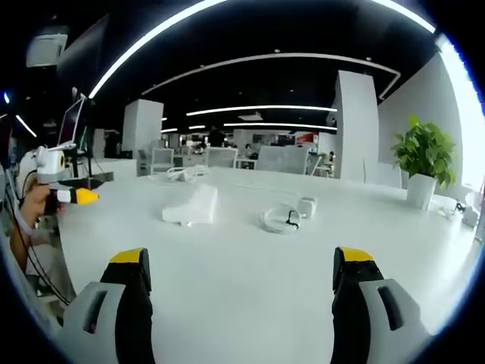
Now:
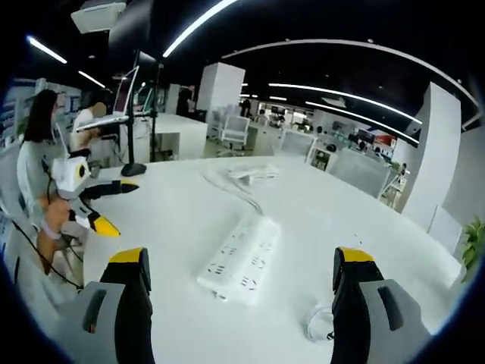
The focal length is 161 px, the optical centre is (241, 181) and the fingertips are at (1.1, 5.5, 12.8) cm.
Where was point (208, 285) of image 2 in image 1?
[172, 216]
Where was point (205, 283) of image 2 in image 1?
[170, 215]
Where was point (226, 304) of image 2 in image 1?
[190, 227]
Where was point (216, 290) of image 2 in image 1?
[179, 221]
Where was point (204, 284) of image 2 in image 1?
[169, 218]
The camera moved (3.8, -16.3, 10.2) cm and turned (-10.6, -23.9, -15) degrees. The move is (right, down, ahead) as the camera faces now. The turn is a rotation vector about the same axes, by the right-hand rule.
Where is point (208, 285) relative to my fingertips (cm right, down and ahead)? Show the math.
In image 1: (172, 216)
Lens distortion: too large to triangulate
Depth by eye ≈ 20.0 cm
Right of the camera ≈ -4.9 cm
Down from the camera ≈ 15.5 cm
Offset = (right, down, depth) - fingertips = (-4.9, 15.5, 20.0) - (1.1, 5.5, 12.8) = (-6.0, 10.0, 7.2) cm
If I closed now, would that point be between the fingertips? no
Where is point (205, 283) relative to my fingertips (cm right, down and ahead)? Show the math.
In image 1: (170, 215)
Lens distortion: too large to triangulate
Depth by eye ≈ 20.2 cm
Right of the camera ≈ -5.4 cm
Down from the camera ≈ 15.4 cm
Offset = (right, down, depth) - fingertips = (-5.4, 15.4, 20.2) - (1.1, 5.5, 12.8) = (-6.5, 9.9, 7.4) cm
If I closed now, would that point be between the fingertips? no
